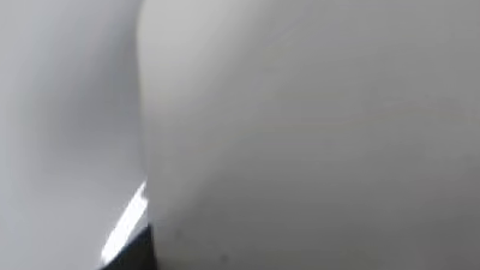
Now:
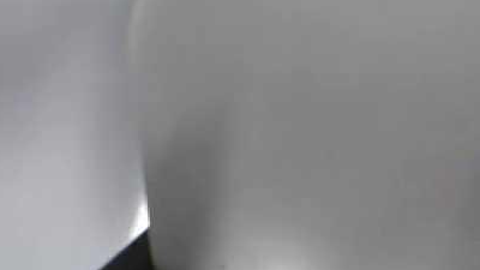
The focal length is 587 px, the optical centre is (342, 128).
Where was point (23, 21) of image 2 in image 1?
out of view
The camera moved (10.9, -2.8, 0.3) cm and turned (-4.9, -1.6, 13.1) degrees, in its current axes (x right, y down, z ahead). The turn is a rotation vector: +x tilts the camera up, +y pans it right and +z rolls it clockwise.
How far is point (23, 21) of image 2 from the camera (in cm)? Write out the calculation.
Match in image 1: out of view, so can't triangulate
Estimated depth ≈ 11.7 cm
